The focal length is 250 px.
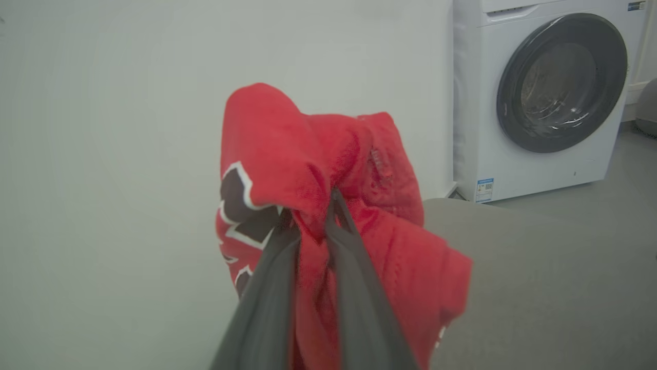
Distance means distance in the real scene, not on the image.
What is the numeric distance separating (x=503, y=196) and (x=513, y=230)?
747mm

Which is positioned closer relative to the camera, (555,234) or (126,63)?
(126,63)

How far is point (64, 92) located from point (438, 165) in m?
1.092

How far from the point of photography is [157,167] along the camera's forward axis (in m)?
0.365

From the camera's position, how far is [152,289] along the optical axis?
1.238ft

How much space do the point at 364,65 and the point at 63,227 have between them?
659 mm

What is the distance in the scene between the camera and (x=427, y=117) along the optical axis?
918mm

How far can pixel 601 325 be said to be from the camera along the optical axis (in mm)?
288

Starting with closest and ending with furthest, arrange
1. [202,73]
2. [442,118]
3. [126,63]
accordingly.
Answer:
[126,63], [202,73], [442,118]

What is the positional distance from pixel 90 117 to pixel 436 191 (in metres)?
1.084

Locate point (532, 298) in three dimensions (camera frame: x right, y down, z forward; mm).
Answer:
(286, 169, 339)

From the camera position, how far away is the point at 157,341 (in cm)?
38.9

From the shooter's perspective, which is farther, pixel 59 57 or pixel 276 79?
pixel 276 79

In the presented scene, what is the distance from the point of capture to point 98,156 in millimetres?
316

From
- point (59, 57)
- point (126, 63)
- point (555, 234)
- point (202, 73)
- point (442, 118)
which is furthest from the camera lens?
point (442, 118)

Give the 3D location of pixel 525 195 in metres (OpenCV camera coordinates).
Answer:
(0.848, 0.072, 1.056)

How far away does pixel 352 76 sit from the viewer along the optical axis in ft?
2.059

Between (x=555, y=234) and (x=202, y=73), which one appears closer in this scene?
(x=202, y=73)

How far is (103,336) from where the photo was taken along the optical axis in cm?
33.9

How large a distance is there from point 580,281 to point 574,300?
4.7cm

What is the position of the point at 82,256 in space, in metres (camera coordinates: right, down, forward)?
(-0.322, 0.103, 0.315)

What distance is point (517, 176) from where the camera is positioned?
1011 millimetres

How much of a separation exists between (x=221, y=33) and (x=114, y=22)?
0.143 meters
